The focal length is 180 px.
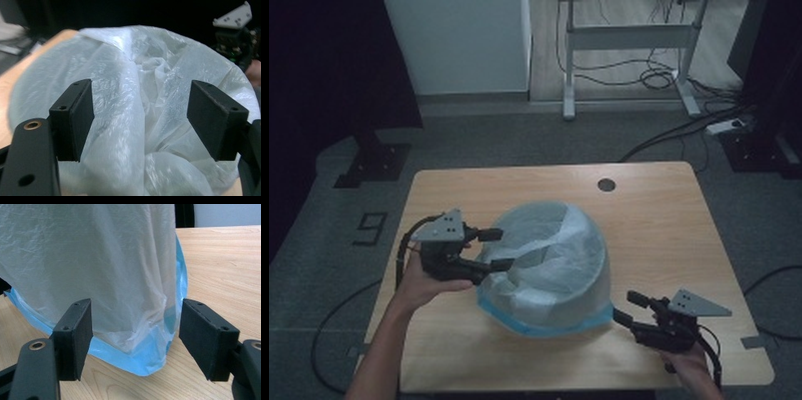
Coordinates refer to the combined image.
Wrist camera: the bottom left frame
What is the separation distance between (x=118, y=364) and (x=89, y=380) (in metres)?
0.054

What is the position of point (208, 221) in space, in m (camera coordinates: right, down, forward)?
(0.735, -0.761, 1.708)

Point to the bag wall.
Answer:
(83, 256)

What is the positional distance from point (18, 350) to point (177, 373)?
23.0cm

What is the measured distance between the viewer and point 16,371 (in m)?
0.052

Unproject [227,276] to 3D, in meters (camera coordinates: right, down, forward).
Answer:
(0.155, -0.041, 0.290)

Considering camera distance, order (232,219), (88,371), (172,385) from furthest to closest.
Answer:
(232,219) > (88,371) > (172,385)

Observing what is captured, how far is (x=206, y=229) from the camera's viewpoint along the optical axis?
19.83 inches

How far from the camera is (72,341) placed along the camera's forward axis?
0.227ft

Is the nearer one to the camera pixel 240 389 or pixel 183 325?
pixel 240 389

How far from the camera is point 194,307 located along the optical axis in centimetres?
9.2

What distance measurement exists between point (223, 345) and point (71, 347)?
61 millimetres

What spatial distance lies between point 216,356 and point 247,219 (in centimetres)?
184.8

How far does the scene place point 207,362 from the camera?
3.06 inches

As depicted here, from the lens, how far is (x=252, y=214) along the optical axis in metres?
1.470

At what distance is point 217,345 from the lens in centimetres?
7.3

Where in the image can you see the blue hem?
[140,354]

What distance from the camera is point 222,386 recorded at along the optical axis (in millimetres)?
155

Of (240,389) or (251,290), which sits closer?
(240,389)
